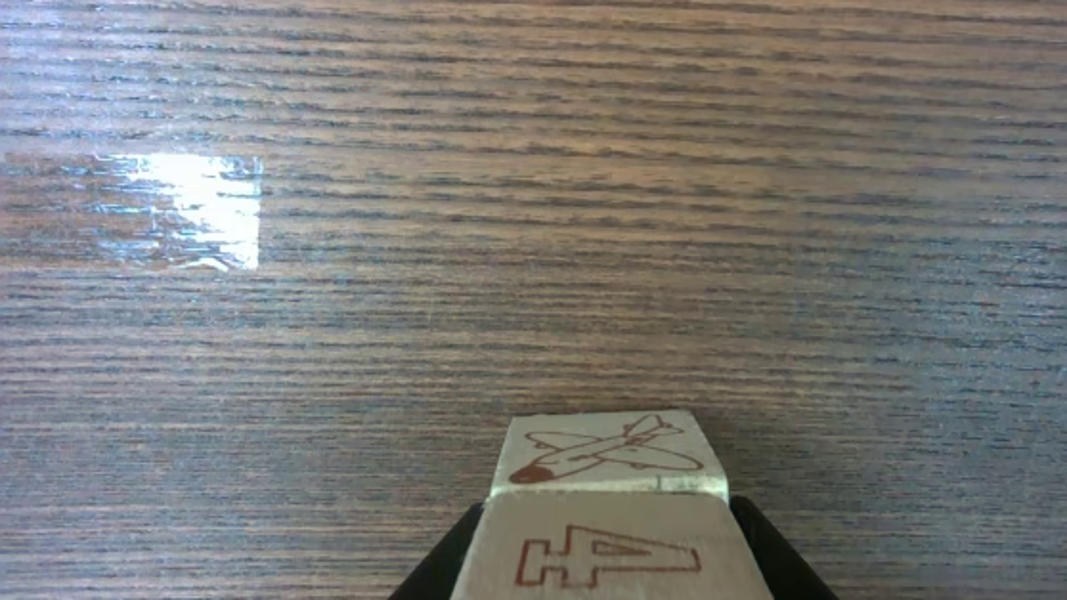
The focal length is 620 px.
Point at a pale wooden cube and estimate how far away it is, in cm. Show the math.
Position in the image: (605, 572)
Edge pixels: (461, 574), (760, 574)
Apparent span = 760 - 461 = 299 px
Actual span ≈ 3.3 cm
Depth = focal length * actual span / apparent span = 620 * 3.3 / 299 = 6.8 cm
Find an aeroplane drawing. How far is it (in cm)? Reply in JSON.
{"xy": [580, 453], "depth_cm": 9.3}
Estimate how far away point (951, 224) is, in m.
0.106
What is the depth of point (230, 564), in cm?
10.8
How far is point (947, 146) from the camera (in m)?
0.104
